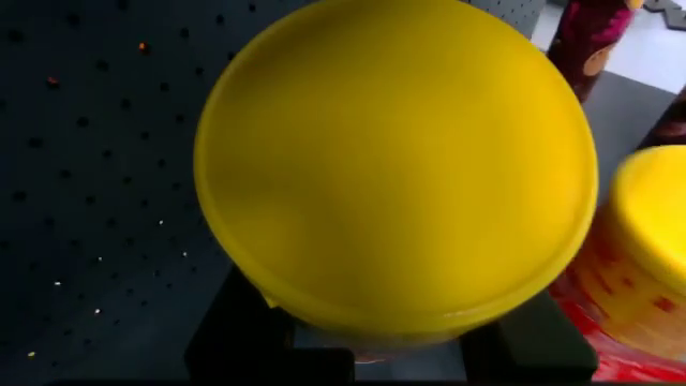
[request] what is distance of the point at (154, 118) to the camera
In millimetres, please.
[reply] It's about 243 mm away.
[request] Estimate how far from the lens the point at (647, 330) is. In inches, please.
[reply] Estimated at 4.8 in.
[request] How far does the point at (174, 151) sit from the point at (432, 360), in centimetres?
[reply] About 25.5 cm apart.
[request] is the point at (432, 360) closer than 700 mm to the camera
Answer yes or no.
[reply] Yes.
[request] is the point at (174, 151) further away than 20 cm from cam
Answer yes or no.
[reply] Yes.
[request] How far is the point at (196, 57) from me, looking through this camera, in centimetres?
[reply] It's 24.2 cm away.
